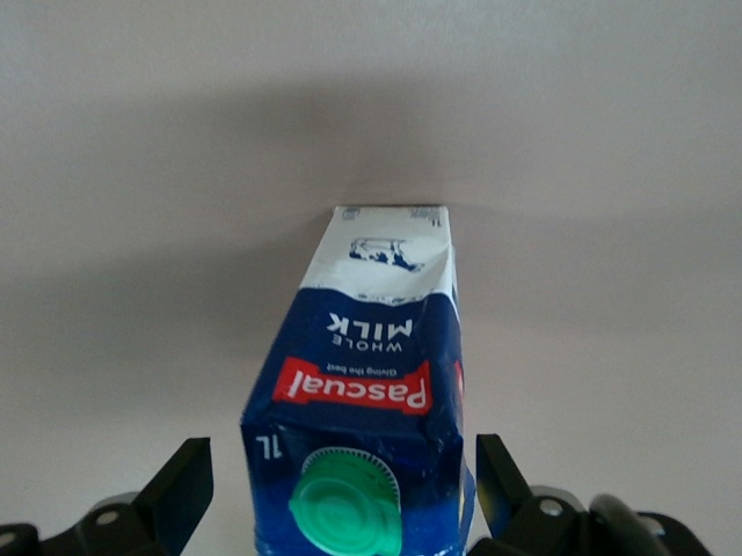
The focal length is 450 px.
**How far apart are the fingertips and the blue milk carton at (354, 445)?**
I'd put it at 1.3 inches.

